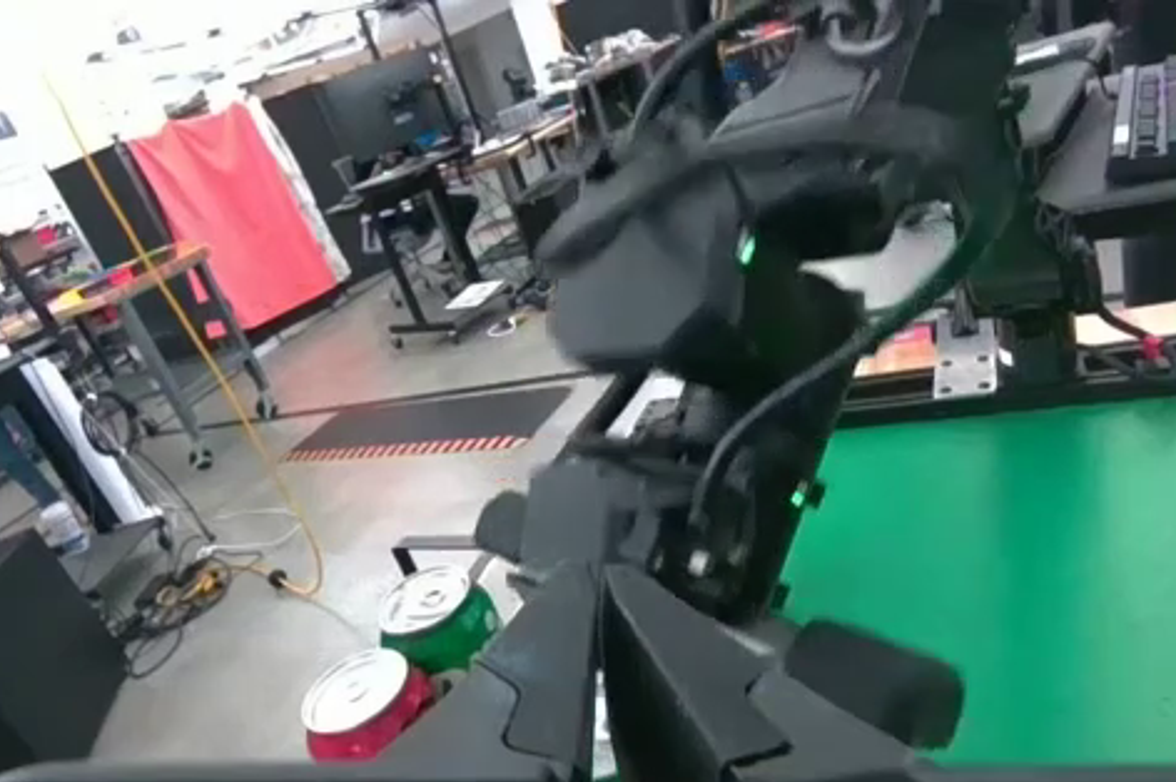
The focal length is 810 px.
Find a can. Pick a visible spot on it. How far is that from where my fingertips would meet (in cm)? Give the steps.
Where the fingertips would meet: pixel (597, 596), depth: about 11.0 cm
Can: pixel (434, 618), depth: about 41.4 cm
Forward = object depth - fingertip depth = 41.4 - 11.0 = 30.4 cm
Right of the fingertips: about -5.5 cm
Down from the fingertips: about 6.5 cm
Total distance = sqrt(forward^2 + right^2 + down^2) = sqrt(30.4^2 + (-5.5)^2 + 6.5^2) = 31.6 cm
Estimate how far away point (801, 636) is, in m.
0.25
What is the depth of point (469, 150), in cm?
448.5
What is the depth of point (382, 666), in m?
0.40
